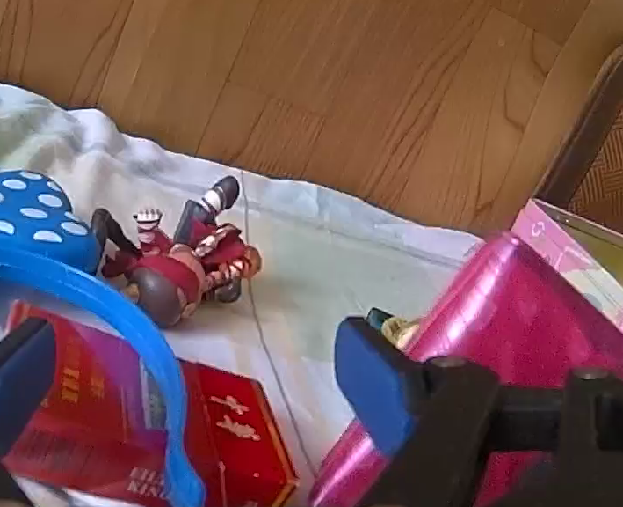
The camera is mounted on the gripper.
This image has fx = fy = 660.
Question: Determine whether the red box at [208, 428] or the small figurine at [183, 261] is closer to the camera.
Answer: the red box

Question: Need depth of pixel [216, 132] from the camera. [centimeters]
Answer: roughly 50.5 cm

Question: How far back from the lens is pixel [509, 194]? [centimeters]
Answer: roughly 58.7 cm

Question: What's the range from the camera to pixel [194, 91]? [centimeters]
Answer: roughly 48.4 cm

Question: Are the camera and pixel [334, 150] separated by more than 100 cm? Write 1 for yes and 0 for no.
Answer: 0

